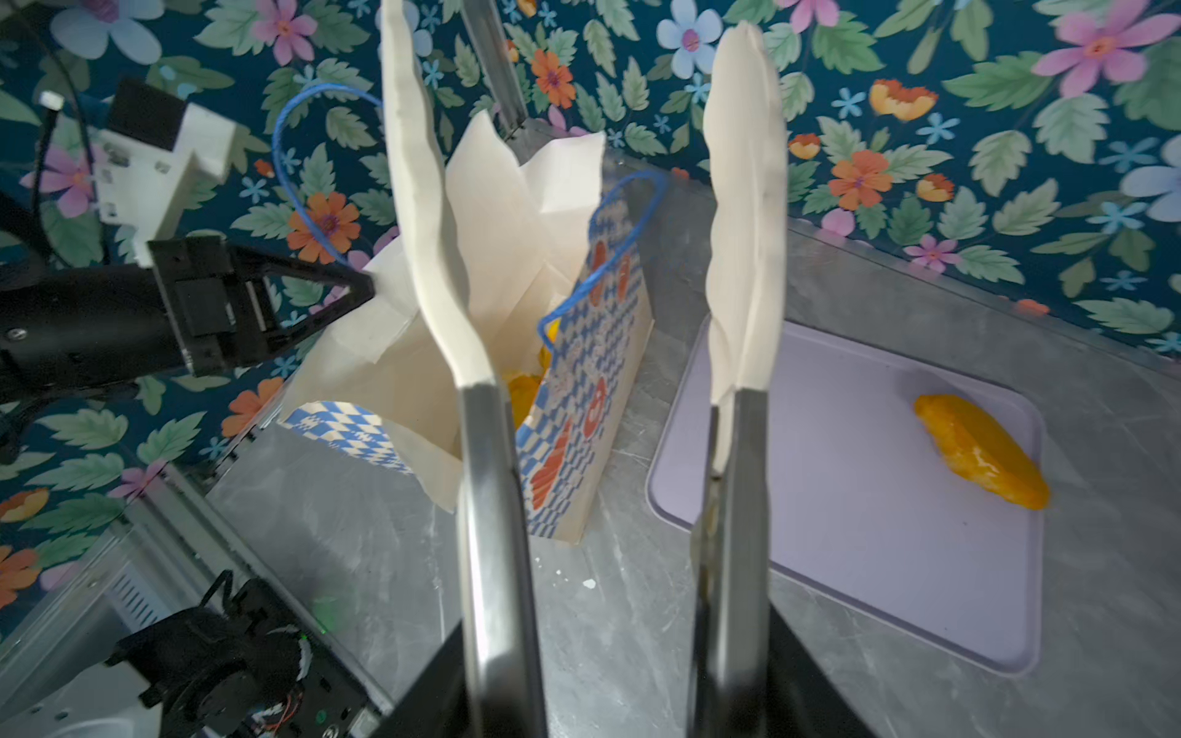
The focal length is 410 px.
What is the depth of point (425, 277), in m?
0.074
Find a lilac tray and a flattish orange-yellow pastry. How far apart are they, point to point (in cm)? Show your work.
Lilac tray: at (887, 534), depth ≈ 42.8 cm
Flattish orange-yellow pastry: at (982, 452), depth ≈ 39.9 cm
Difference across the image ≈ 11.2 cm
Depth difference = 42.8 - 39.9 = 2.9 cm
Distance = √(difference across the image² + depth difference²) = √(11.2² + 2.9²) = 11.6 cm
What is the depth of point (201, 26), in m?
0.420
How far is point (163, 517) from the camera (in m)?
0.522
